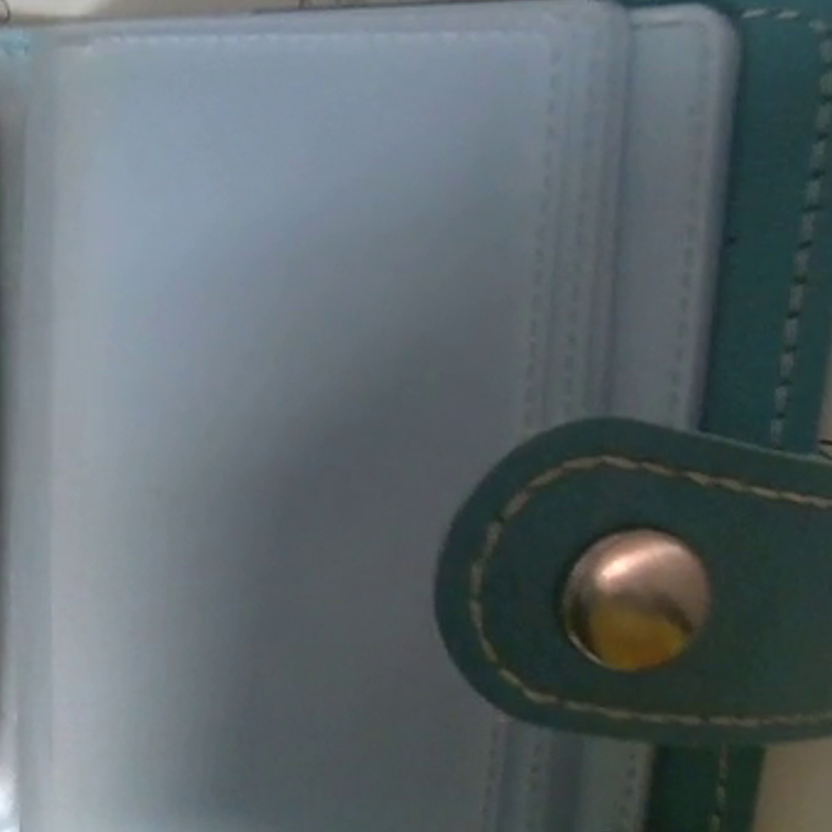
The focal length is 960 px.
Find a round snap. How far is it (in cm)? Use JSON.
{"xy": [635, 593], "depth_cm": 8.1}
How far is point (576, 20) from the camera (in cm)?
8.3
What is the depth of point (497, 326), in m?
0.089
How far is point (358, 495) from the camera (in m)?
0.096
